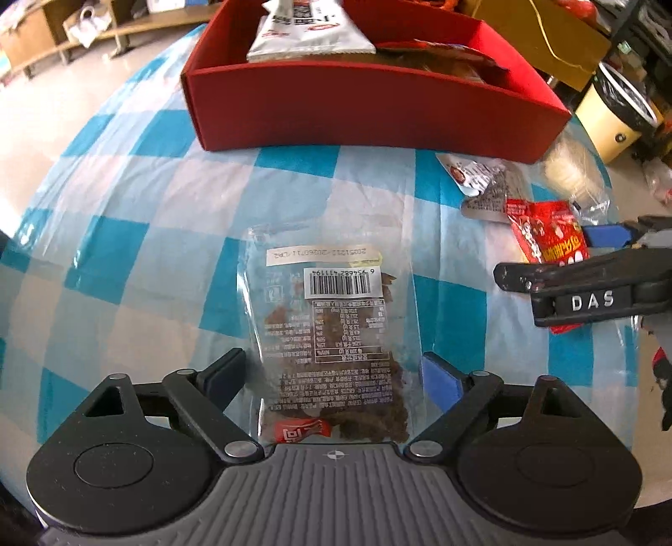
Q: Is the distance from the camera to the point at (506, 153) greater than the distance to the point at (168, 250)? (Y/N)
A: Y
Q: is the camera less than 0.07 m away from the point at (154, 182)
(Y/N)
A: N
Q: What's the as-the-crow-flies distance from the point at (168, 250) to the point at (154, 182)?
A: 0.058 m
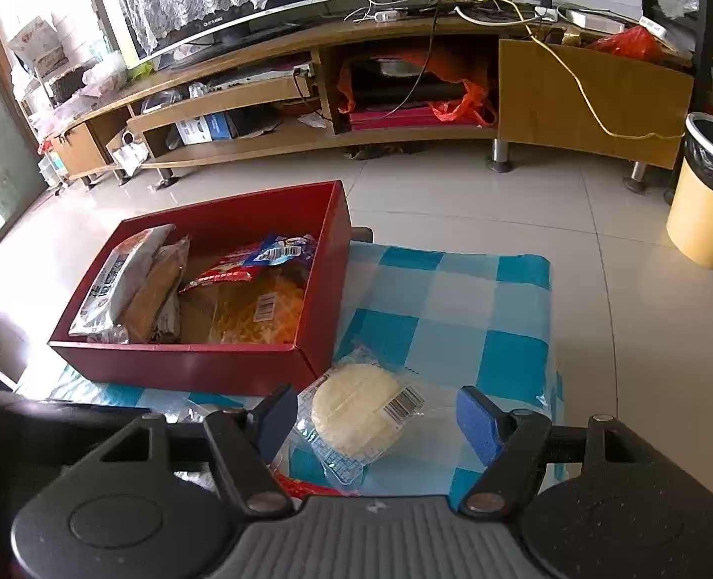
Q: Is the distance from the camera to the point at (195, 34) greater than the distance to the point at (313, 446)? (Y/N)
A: Y
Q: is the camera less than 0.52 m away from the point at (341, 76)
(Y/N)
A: N
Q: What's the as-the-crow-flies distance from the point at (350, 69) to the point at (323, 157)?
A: 0.316 m
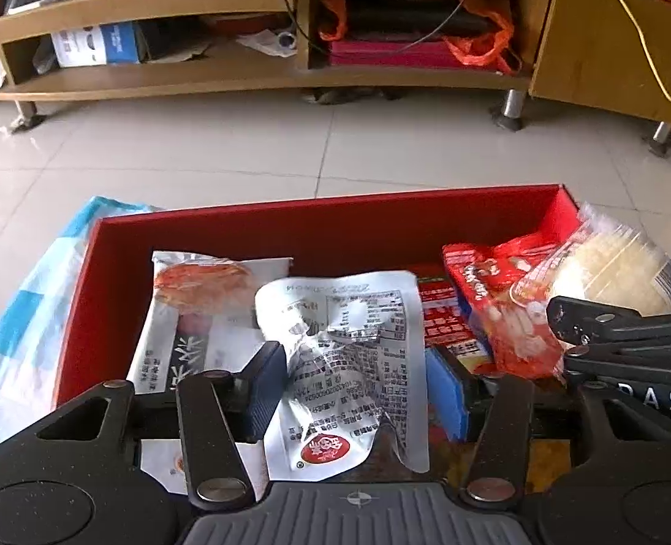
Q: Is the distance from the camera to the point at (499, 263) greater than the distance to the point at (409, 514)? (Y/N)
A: Y
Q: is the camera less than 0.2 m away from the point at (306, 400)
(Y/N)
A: Y
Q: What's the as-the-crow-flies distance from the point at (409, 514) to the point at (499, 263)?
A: 0.193 m
